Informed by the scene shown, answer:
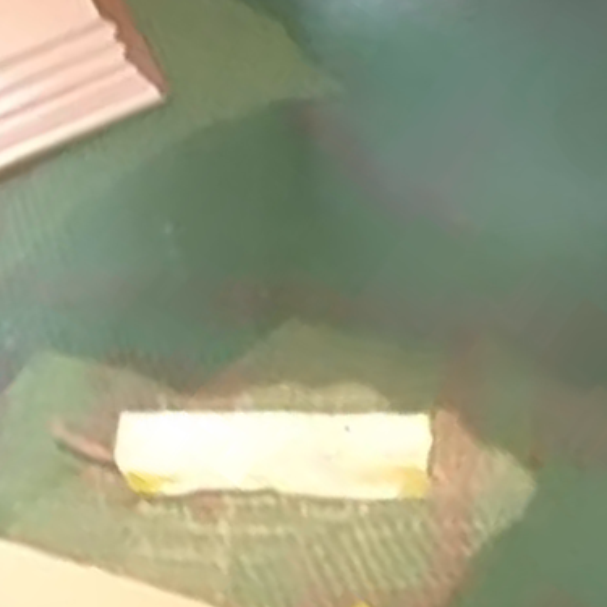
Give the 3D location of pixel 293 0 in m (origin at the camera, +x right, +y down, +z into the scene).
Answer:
(-0.004, -0.125, 0.491)

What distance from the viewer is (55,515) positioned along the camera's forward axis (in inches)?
16.28

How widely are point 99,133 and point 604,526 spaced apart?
248mm

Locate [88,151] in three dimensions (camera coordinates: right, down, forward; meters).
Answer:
(-0.085, -0.060, 0.475)

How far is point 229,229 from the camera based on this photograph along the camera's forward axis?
0.457 metres

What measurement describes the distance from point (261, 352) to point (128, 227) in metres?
0.073

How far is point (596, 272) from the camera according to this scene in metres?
0.434

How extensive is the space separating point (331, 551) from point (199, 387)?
3.02 inches

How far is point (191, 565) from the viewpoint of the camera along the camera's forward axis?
0.400 meters

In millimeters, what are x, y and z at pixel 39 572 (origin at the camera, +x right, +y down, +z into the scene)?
(-86, 88, 386)

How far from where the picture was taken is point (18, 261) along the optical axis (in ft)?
1.503

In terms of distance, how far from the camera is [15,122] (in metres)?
0.475

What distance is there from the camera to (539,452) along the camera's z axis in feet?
1.327

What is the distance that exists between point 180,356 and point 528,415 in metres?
0.129

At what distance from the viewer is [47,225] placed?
463mm

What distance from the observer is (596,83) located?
46.1cm

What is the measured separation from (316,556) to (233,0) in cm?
23.4
